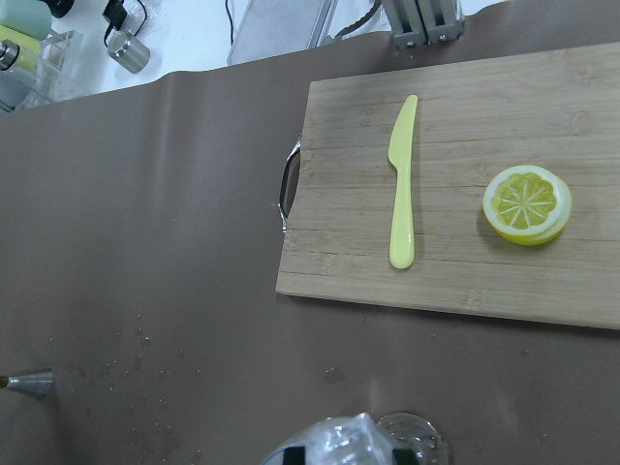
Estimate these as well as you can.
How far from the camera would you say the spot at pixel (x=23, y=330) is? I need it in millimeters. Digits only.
614
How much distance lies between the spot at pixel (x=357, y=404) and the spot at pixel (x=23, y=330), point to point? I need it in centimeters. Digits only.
49
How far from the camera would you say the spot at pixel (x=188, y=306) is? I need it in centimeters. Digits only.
51
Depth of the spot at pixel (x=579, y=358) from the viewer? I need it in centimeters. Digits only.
33
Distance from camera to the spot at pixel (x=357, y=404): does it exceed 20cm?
Yes
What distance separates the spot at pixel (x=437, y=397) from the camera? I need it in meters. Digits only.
0.37
